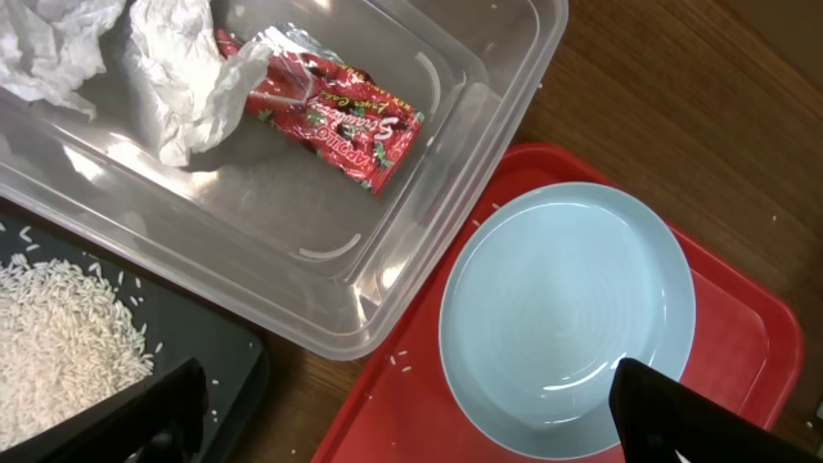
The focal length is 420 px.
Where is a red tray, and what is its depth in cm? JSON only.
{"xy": [401, 423], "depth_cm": 27.7}
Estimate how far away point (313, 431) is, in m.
0.270
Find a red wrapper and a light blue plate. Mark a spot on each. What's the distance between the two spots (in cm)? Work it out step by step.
Red wrapper: at (318, 98), depth ≈ 23.3 cm
Light blue plate: at (570, 295), depth ≈ 29.3 cm
Gap across the image ≈ 20.2 cm
Depth gap = 29.3 − 23.3 = 6.0 cm
Straight-line distance = √(gap across the image² + depth gap²) = √(20.2² + 6.0²) = 21.1 cm
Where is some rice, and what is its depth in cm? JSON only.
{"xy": [72, 345], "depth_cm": 23.8}
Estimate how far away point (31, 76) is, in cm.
21.0
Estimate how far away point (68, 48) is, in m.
0.216
